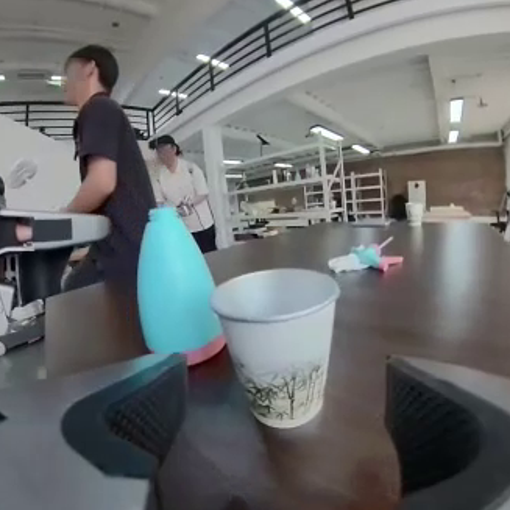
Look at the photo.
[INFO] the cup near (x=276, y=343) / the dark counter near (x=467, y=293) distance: 30.2 cm
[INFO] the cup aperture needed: 5.7 cm
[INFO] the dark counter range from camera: 27.1 cm
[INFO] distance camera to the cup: 11.1 cm
